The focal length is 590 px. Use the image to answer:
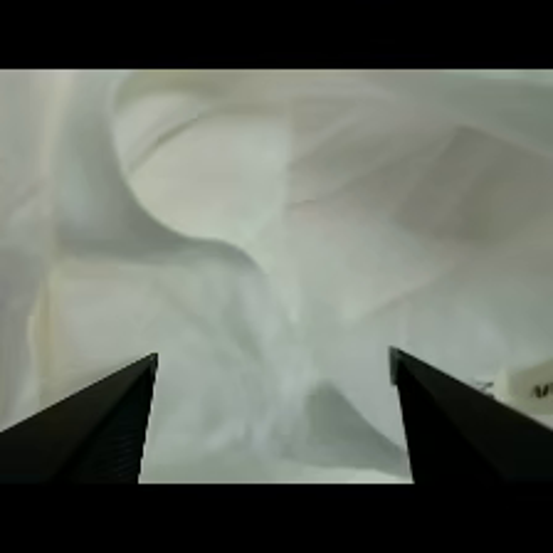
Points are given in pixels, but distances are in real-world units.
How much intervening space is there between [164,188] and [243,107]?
0.140 feet

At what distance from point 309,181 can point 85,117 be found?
0.304 ft

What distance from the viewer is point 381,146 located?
0.829ft

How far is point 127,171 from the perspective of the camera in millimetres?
216

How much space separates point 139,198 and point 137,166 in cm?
1.2

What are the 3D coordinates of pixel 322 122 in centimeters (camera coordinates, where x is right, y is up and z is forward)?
(2.5, 6.6, 23.8)

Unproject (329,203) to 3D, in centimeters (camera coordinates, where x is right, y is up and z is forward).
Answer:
(3.0, 3.5, 25.4)

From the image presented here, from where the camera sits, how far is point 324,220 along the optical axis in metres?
0.26

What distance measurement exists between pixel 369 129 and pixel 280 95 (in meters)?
0.04

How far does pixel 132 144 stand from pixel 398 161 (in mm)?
116

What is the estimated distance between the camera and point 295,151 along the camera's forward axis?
23.8 centimetres

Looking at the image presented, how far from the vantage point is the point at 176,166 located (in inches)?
8.79

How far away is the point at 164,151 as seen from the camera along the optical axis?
0.22 m

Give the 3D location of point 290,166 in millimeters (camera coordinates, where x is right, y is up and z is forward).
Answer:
(13, 48, 240)

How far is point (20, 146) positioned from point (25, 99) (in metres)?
0.01

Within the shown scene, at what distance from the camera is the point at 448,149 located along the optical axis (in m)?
0.26

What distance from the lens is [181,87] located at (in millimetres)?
211

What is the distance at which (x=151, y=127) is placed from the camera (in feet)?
0.70
